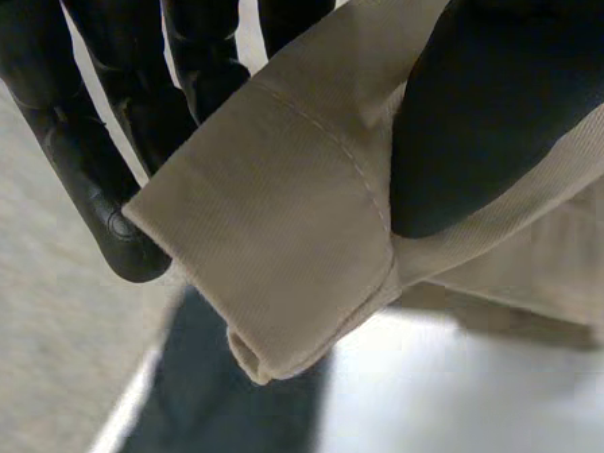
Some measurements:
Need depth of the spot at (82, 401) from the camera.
Roughly 556mm.

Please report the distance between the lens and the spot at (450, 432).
Roughly 212mm.

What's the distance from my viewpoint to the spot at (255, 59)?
Roughly 708mm.

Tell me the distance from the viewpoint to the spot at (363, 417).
Roughly 254mm.

